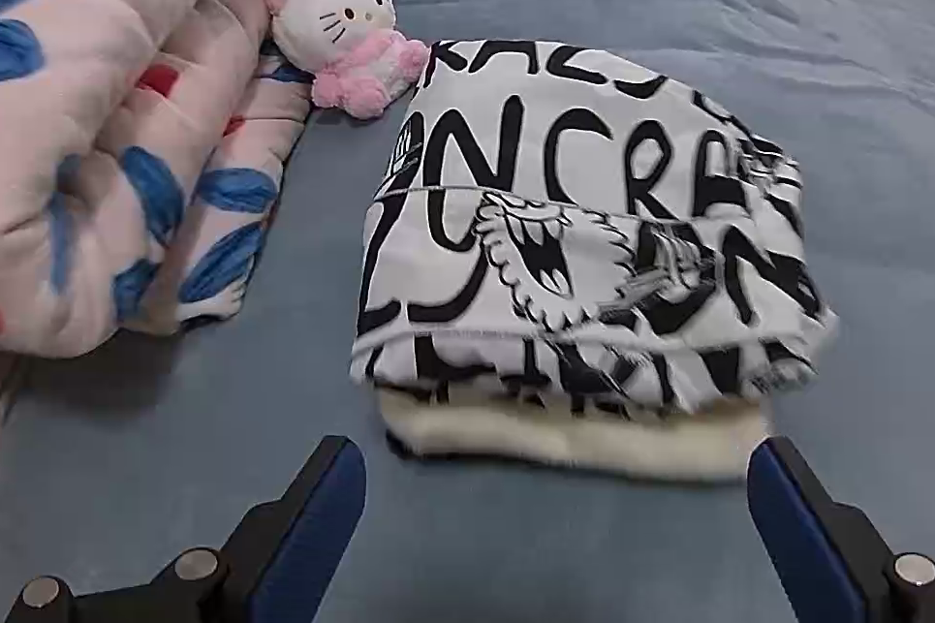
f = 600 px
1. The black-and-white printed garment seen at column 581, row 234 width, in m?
Approximately 0.269 m.
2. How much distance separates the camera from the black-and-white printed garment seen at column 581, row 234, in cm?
Approximately 35.1 cm.
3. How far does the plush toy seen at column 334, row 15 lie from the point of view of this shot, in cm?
Approximately 59.0 cm.
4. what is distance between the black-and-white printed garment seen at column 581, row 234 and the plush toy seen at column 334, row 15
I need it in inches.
Approximately 17.7 in.
